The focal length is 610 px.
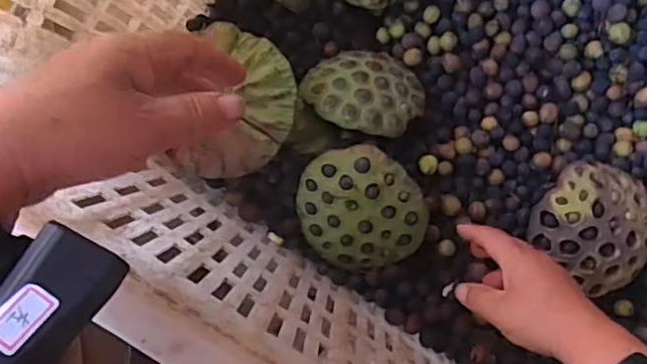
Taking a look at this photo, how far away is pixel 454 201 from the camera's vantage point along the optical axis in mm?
575

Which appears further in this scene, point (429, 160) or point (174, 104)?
point (429, 160)

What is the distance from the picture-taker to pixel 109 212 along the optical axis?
395 millimetres

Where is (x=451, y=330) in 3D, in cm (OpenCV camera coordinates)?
(12.2, 14.0, 56.3)

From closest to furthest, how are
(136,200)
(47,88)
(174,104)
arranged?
(47,88) → (174,104) → (136,200)

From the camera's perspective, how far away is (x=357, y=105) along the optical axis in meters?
0.569

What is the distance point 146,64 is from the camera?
0.284 meters

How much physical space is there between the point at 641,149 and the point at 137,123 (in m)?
0.496

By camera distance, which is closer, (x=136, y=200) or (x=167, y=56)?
(x=167, y=56)

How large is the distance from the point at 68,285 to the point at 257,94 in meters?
0.338

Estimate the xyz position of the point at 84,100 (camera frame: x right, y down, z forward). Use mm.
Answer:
(-97, -33, 256)

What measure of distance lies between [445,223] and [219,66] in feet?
1.028

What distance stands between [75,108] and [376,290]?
371mm

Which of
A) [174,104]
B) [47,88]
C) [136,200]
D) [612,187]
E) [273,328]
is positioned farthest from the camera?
[612,187]

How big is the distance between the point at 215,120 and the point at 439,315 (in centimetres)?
34.2

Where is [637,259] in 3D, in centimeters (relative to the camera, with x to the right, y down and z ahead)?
(28.9, 7.1, 53.6)

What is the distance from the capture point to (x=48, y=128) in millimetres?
248

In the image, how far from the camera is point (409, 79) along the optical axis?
607 millimetres

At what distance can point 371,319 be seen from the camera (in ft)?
1.784

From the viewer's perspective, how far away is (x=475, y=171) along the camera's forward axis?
589 millimetres

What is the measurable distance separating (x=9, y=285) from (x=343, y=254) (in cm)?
35.6

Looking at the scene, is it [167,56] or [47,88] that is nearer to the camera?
[47,88]

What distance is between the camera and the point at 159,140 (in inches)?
11.15
